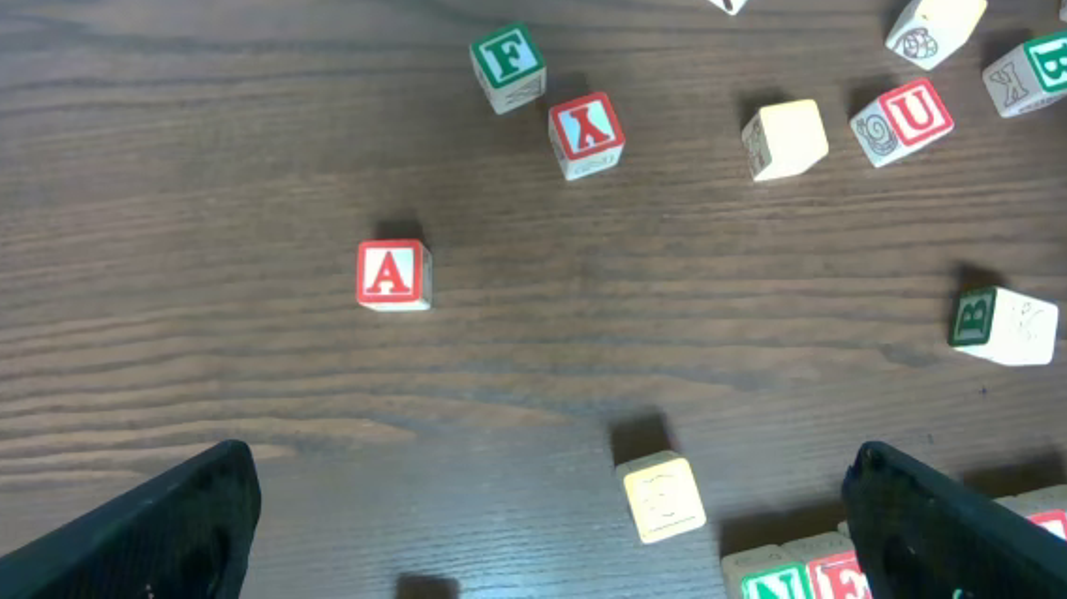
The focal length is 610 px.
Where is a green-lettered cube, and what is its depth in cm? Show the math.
Position in the image: (508, 57)
Endpoints: (492, 33), (527, 101)
Size in pixels = √((527 - 492)² + (101 - 33)²) = 76 px
Physical size ≈ 4.0 cm
Distance from the camera = focal length × physical size / size in pixels = 610 × 4.0 / 76 = 32.1 cm
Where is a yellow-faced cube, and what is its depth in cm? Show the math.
Position in the image: (658, 476)
Endpoints: (649, 457), (675, 534)
Size in pixels = √((675 - 649)² + (534 - 457)²) = 81 px
Physical size ≈ 3.4 cm
Distance from the camera = focal length × physical size / size in pixels = 610 × 3.4 / 81 = 25.6 cm
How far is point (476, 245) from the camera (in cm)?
32.3
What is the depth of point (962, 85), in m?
0.34
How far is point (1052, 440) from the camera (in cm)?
30.7
